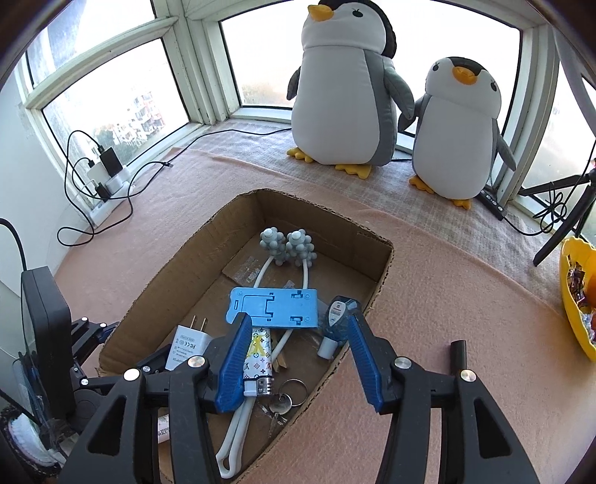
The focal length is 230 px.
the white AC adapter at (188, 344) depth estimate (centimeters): 18
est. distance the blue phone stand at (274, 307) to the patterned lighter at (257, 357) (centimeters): 5
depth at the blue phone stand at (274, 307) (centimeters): 19
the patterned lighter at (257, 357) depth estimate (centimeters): 17
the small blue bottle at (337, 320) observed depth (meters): 0.18
